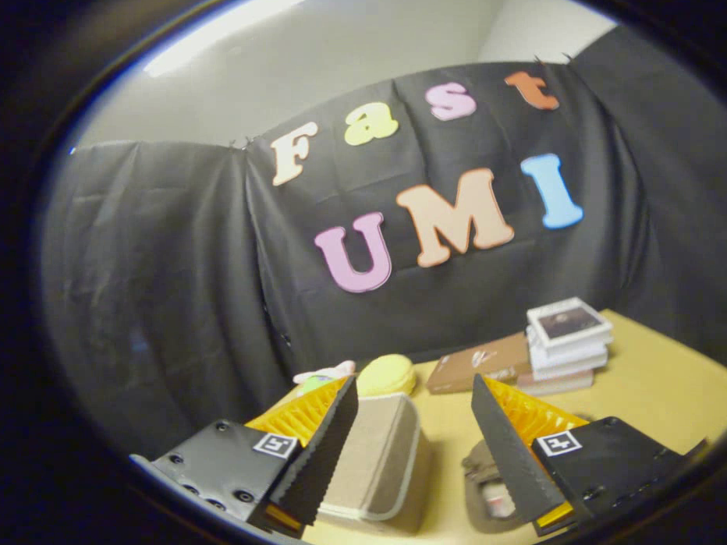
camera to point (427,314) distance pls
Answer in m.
0.916 m
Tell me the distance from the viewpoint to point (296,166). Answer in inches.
41.7 in
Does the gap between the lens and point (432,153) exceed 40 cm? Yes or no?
yes
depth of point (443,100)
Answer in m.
0.798 m
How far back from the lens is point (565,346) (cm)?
38.1 cm
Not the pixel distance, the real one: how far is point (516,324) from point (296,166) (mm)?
1204 mm
